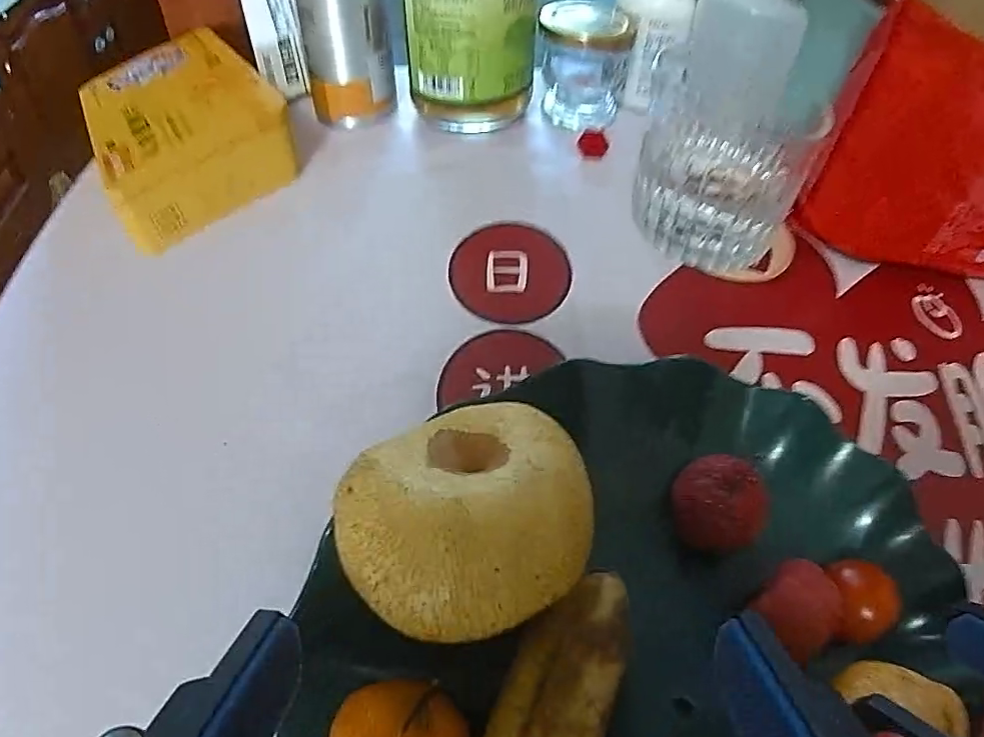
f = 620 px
[request] If I push the squeeze bottle at (749, 20) from its right side, will it move away from the centre or toward the centre of the photo?
[reply] Toward the centre
[request] If this image were projected onto a see-through screen, is the yellow tin at (188, 135) on the right or left for viewers on the projector's side?
[reply] Left
